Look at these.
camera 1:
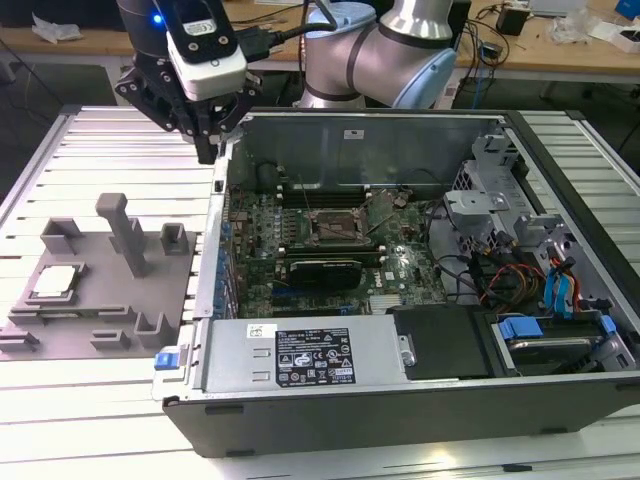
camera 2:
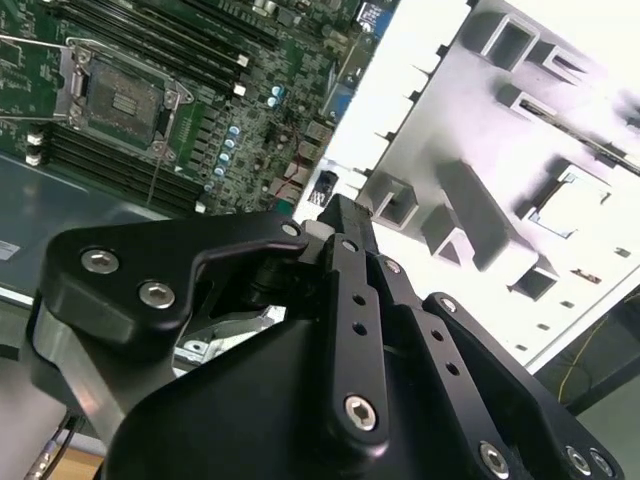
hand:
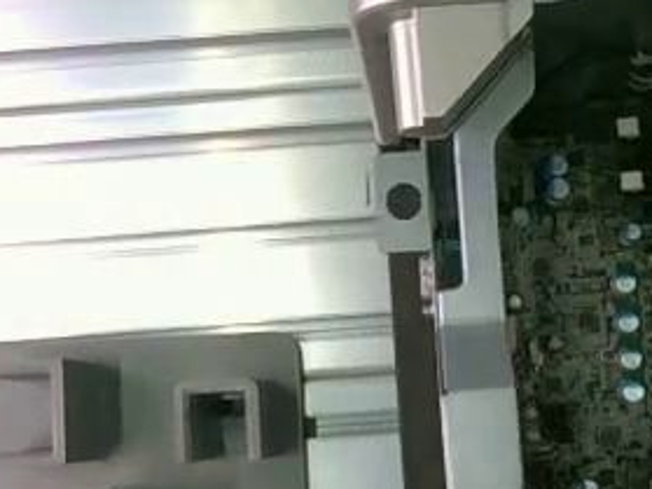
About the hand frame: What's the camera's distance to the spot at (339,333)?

Around 377mm.

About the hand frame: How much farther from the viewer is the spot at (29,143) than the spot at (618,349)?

Around 62mm.

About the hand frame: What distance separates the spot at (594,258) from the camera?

Around 352mm.

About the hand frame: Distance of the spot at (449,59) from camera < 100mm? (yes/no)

No.

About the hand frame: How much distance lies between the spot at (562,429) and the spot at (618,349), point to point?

Around 38mm.

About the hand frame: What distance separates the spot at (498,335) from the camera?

Around 214mm.

